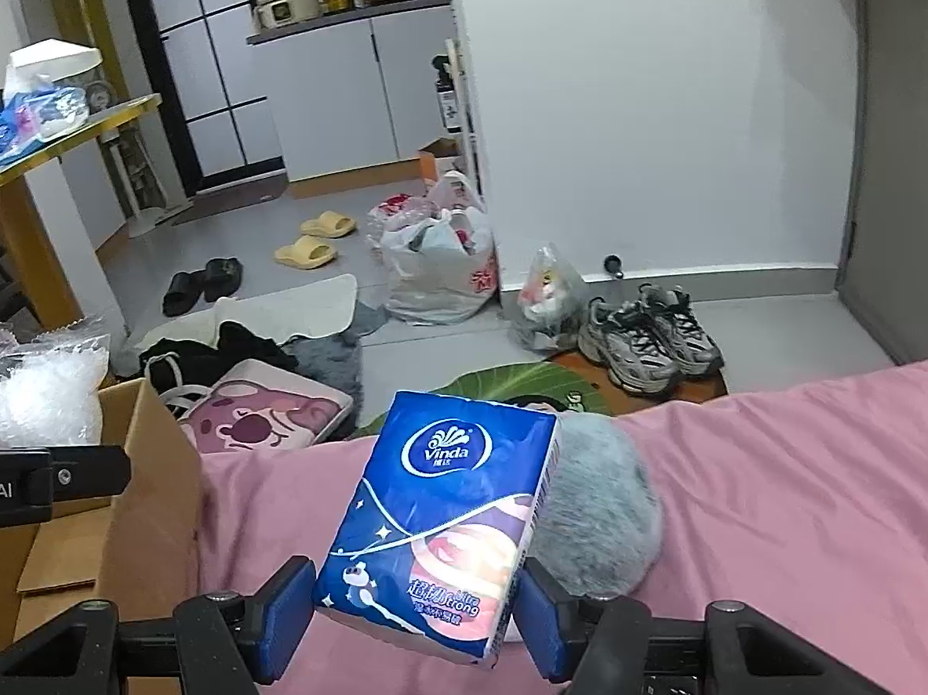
Operator: Longest visible extent of the blue Vinda tissue pack?
A. 4 centimetres
B. 2 centimetres
C. 6 centimetres
Robot: C
Operator: Which is at less depth: the blue Vinda tissue pack or the pink bedsheet at (860, 511)?
A. the blue Vinda tissue pack
B. the pink bedsheet
Robot: A
